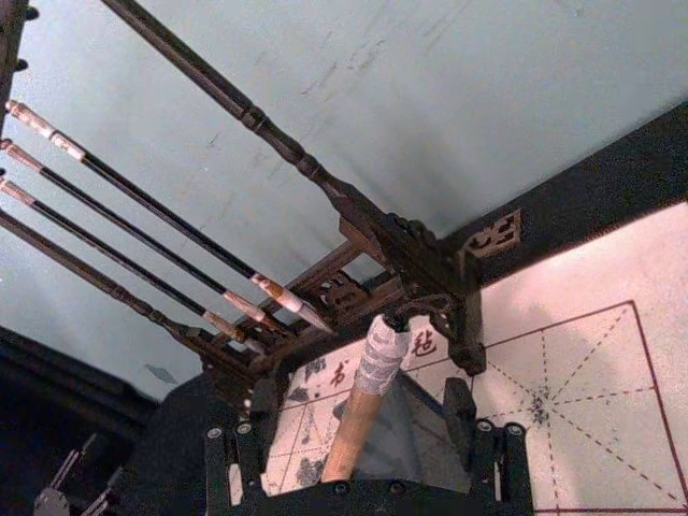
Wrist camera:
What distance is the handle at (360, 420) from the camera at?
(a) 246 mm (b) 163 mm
(b)
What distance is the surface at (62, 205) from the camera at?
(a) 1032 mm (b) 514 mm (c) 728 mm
(b)
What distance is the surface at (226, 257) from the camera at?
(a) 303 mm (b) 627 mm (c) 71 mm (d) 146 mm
(a)
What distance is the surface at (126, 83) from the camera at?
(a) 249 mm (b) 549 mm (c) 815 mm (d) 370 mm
(d)
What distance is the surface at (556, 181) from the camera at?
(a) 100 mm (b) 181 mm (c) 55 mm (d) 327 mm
(d)
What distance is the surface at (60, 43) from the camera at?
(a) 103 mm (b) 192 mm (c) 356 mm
(c)
